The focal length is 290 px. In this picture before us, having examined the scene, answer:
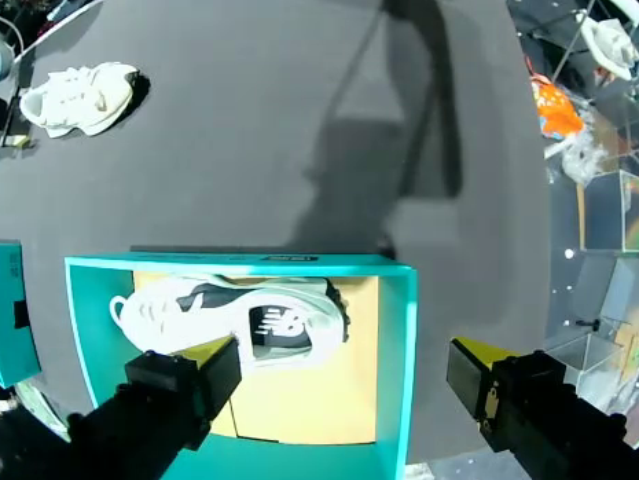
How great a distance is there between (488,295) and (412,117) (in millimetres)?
273

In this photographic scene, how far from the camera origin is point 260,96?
0.366 m

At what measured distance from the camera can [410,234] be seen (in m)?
0.361

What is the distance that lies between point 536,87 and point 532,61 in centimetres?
28.9

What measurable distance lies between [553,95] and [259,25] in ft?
4.962

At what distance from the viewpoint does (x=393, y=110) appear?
1.181 feet

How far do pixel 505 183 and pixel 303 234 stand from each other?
298mm

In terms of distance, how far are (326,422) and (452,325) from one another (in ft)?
0.751

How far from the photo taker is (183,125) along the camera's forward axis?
14.61 inches

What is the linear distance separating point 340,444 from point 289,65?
0.561 meters

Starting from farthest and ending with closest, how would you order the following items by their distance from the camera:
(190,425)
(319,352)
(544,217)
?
1. (544,217)
2. (319,352)
3. (190,425)

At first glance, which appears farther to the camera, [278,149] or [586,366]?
[586,366]

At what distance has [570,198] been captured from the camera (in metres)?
1.090

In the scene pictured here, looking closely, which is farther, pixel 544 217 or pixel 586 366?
pixel 586 366

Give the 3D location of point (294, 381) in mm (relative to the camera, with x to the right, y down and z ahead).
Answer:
(-38, 191, 362)

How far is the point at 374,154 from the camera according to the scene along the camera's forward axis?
0.362m

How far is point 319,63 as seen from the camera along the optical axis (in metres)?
0.363

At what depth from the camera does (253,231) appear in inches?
14.47

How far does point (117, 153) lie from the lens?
0.376 meters

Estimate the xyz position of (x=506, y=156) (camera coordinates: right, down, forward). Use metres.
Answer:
(0.274, -0.126, 0.354)

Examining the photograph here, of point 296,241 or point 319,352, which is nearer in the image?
point 319,352

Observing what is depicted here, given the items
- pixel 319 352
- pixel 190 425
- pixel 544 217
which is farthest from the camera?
pixel 544 217

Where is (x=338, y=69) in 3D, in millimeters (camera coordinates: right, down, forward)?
(21, -241, 362)
